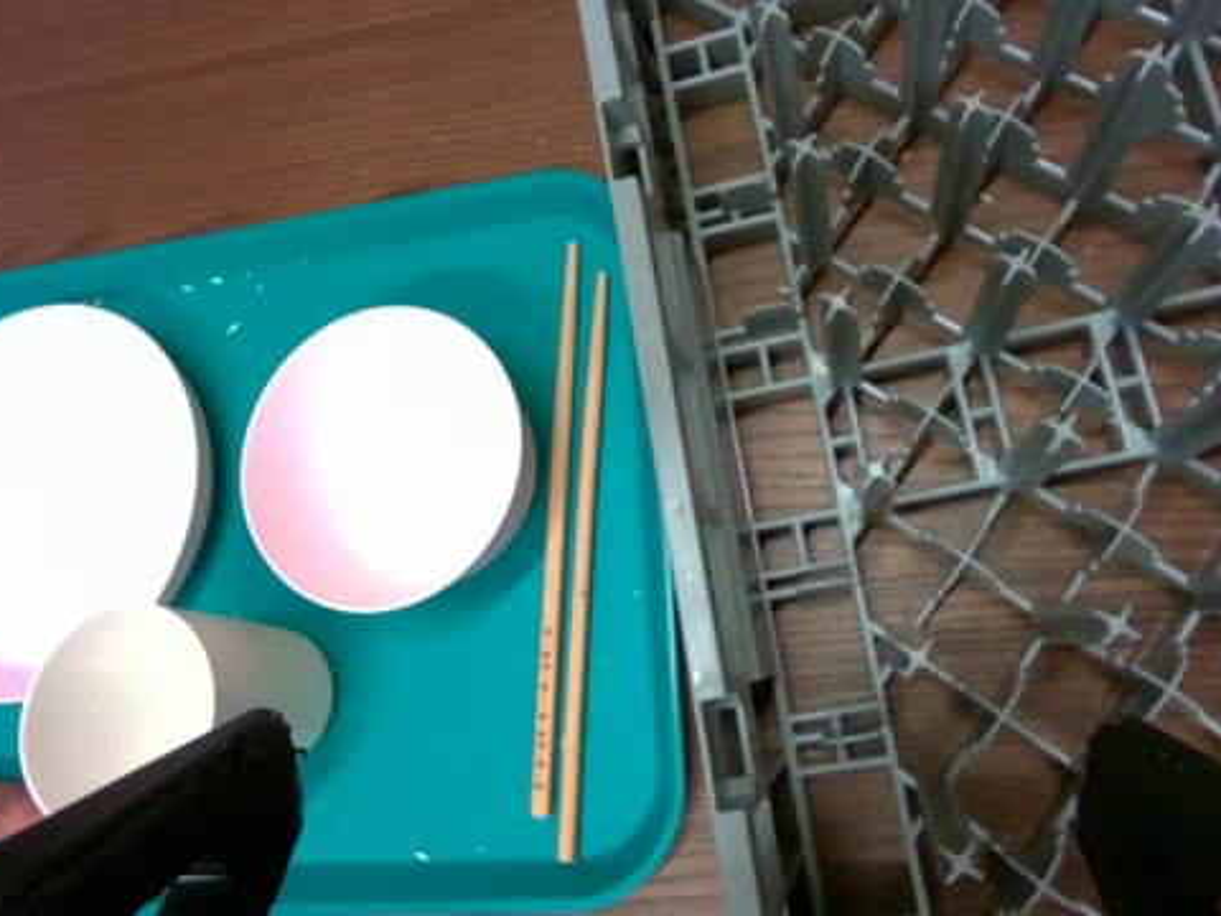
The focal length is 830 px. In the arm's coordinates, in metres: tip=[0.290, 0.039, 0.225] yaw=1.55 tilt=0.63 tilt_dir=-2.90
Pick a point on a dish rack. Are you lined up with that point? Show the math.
Dish rack: at (1171, 288)
Spot straight below the gripper: (799, 649)
Gap right in the image ~ 0.127 m
Gap up in the image ~ 0.121 m
Image right, in the arm's axes = (cos(yaw), sin(yaw)) = (cos(1.55), sin(1.55)) = (0.021, 1.000)
Image up, in the arm's axes = (-sin(yaw), cos(yaw)) = (-1.000, 0.021)
Move = gap right * image right + gap up * image up = 0.127 * (0.021, 1.000) + 0.121 * (-1.000, 0.021) = (-0.118, 0.130) m
Target = tip + move = (0.290, 0.039) + (-0.118, 0.130) = (0.172, 0.169) m
Length of the move = sqrt((-0.118)**2 + 0.130**2) = 0.176 m
Lined up (within 0.02 m)? 0.176 >= 0.02, so no
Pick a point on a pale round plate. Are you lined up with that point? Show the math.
Pale round plate: at (393, 444)
Spot straight below the gripper: (799, 649)
Gap right in the image ~ -0.174 m
Gap up in the image ~ 0.084 m
Image right, in the arm's axes = (cos(yaw), sin(yaw)) = (cos(1.55), sin(1.55)) = (0.021, 1.000)
Image up, in the arm's axes = (-sin(yaw), cos(yaw)) = (-1.000, 0.021)
Move = gap right * image right + gap up * image up = -0.174 * (0.021, 1.000) + 0.084 * (-1.000, 0.021) = (-0.088, -0.172) m
Target = tip + move = (0.290, 0.039) + (-0.088, -0.172) = (0.202, -0.133) m
Length of the move = sqrt((-0.088)**2 + (-0.172)**2) = 0.193 m
Lined up (within 0.02 m)? 0.193 >= 0.02, so no
